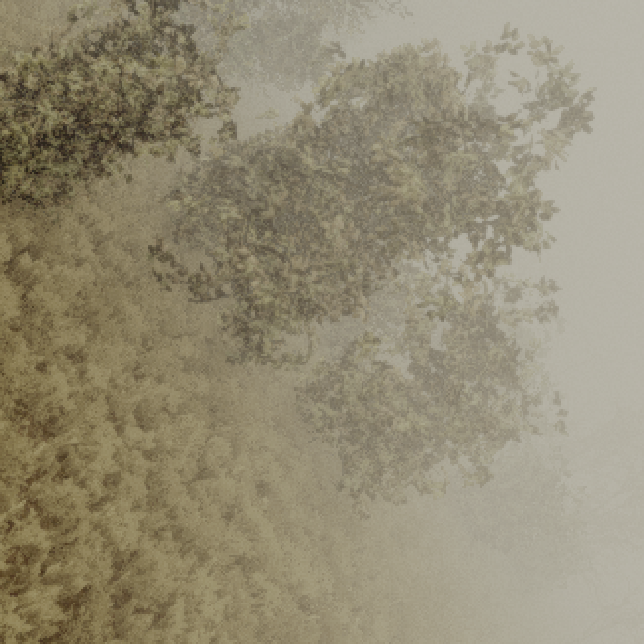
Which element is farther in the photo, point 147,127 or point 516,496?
point 516,496

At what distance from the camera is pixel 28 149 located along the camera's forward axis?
6.50 m

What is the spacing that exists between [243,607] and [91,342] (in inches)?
167

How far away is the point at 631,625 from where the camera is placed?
31.7 m

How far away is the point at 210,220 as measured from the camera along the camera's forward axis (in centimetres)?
1310

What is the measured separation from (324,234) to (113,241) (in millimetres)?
3953

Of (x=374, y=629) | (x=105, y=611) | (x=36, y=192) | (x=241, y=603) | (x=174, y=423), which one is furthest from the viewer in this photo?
(x=374, y=629)

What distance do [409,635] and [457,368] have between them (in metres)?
6.28

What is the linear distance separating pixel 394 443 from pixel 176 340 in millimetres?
5297

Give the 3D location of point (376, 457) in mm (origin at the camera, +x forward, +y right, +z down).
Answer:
(12866, 1010, 2587)

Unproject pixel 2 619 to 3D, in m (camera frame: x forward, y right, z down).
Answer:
(5.43, -2.73, 2.50)

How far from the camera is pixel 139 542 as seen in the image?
813 cm

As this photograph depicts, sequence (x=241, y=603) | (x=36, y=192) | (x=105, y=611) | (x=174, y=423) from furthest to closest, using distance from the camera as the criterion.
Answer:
(x=174, y=423) → (x=241, y=603) → (x=36, y=192) → (x=105, y=611)

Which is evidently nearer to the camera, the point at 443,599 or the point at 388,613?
the point at 388,613

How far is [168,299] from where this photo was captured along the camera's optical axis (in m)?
11.1

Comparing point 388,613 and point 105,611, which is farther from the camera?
point 388,613

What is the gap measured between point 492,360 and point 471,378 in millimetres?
1568

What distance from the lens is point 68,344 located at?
335 inches

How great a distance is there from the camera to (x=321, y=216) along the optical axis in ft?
32.3

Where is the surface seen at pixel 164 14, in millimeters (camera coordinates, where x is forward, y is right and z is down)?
(7750, -2054, -4018)

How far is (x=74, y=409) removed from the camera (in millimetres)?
7674
